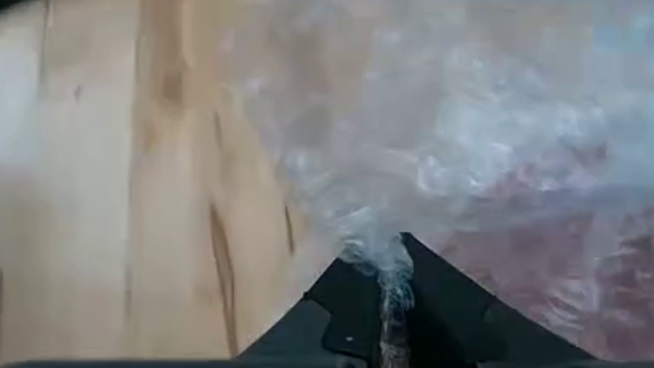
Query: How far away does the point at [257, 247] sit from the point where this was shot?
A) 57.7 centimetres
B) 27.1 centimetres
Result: B
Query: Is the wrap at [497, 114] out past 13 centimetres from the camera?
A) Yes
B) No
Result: A
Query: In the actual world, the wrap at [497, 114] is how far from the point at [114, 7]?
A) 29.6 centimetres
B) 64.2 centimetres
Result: A
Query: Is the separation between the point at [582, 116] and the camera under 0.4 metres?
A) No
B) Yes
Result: B
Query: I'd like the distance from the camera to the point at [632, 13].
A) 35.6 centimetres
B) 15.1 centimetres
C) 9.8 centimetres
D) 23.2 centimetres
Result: D
